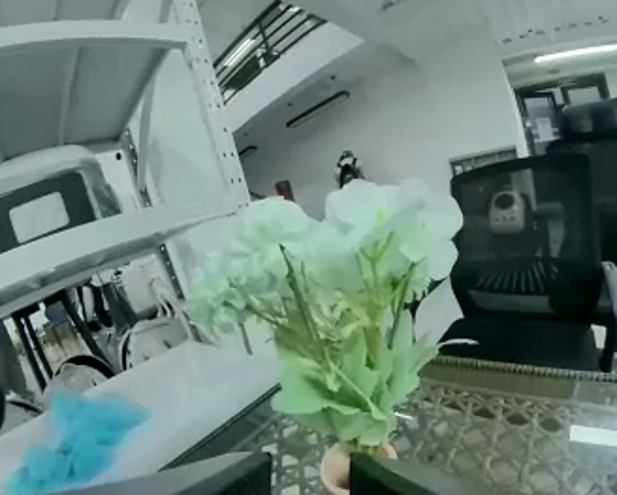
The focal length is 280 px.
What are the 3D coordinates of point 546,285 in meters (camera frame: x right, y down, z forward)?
(0.741, 0.079, 0.733)

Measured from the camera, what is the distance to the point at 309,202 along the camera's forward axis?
4890 mm

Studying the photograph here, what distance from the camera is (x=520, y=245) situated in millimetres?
795

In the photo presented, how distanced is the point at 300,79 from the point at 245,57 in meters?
1.390

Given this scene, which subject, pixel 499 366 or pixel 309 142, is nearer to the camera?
pixel 499 366

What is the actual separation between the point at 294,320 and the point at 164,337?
108.9 centimetres

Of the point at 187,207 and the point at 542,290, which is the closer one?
the point at 187,207

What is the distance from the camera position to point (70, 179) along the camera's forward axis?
0.522m

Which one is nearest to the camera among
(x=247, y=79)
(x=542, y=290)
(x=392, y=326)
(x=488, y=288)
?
(x=392, y=326)

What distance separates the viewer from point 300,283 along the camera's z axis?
12.6 centimetres

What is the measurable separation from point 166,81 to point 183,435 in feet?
3.862

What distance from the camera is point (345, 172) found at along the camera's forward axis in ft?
13.051

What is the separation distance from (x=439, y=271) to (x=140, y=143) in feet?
3.531

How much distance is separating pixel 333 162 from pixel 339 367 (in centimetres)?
463.1

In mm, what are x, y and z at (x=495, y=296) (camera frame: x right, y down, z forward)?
(628, 138, 844)

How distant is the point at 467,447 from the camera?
0.242 metres

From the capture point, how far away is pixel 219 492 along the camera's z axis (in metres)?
0.059

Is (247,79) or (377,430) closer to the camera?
(377,430)

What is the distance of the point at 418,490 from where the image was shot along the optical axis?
61 millimetres

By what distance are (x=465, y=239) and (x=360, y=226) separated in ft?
3.103

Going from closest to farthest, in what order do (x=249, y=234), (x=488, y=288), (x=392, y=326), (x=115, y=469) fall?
(x=249, y=234) → (x=392, y=326) → (x=115, y=469) → (x=488, y=288)

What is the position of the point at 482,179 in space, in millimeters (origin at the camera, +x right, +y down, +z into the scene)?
(585, -253, 903)

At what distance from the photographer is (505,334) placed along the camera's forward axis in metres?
0.755
